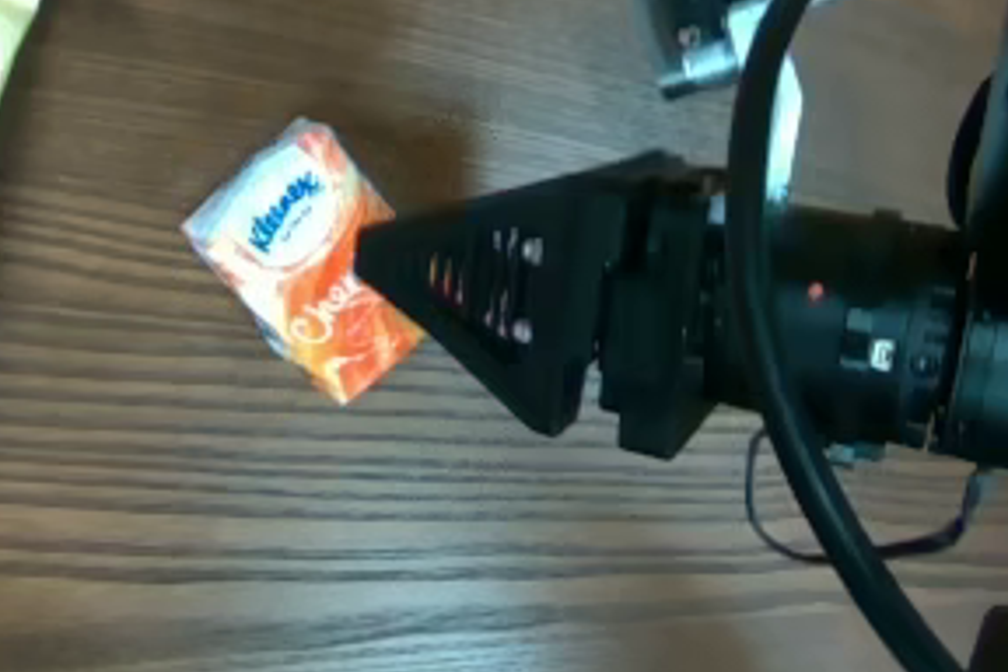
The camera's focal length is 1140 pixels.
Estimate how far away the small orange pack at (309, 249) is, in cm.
34.5
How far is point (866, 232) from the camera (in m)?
0.268
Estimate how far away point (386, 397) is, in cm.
38.5
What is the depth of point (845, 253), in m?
0.263
